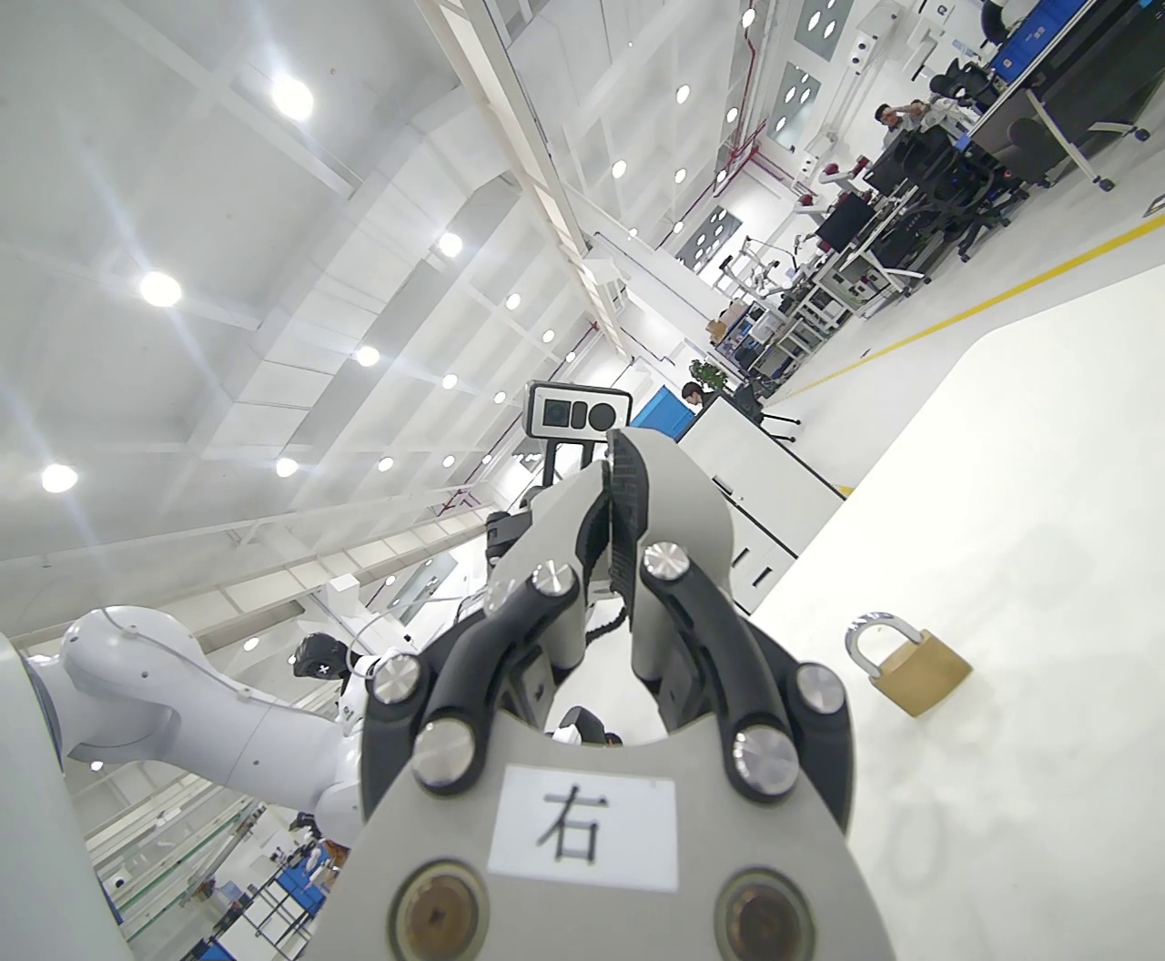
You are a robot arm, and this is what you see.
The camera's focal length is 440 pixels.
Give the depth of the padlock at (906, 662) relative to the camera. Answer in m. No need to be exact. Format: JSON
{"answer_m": 0.23}

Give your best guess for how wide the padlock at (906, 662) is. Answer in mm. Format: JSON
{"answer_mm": 45}

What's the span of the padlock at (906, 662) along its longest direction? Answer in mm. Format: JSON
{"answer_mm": 64}

